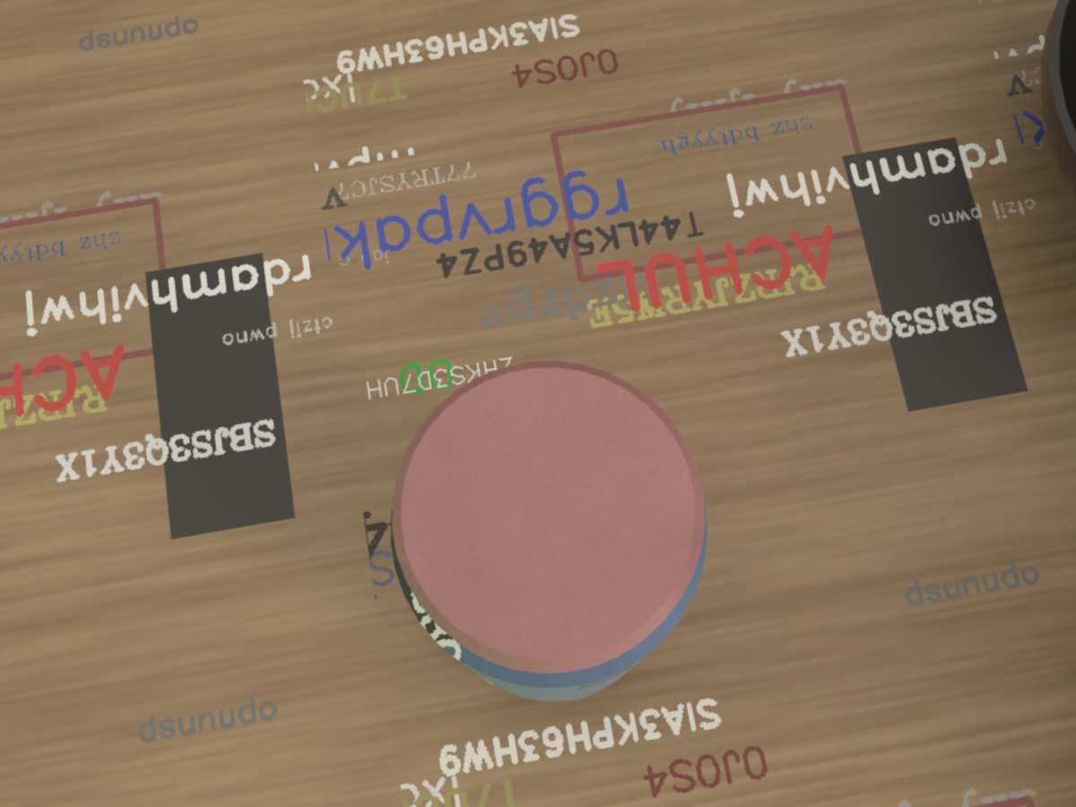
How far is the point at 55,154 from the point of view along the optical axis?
0.423 m

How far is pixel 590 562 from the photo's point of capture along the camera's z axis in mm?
232

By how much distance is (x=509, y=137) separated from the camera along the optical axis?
1.385 ft

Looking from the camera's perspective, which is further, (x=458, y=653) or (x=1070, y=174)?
(x=1070, y=174)

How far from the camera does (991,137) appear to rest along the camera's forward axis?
41.9cm

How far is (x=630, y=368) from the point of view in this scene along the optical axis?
40.0 centimetres

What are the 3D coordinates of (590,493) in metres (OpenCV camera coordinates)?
(0.010, 0.017, 0.236)

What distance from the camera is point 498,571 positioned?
0.761ft

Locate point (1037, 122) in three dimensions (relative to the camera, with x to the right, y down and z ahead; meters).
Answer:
(0.170, -0.096, 0.420)

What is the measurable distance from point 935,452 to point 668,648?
0.347 ft

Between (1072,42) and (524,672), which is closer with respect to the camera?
(524,672)

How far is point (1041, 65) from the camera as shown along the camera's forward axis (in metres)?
0.378

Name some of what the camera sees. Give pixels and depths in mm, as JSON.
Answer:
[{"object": "jar", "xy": [549, 527], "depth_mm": 234}]

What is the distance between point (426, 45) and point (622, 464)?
24.4cm

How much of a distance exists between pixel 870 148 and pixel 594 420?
0.225 meters

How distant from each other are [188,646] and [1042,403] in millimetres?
279

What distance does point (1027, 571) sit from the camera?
38.2 centimetres
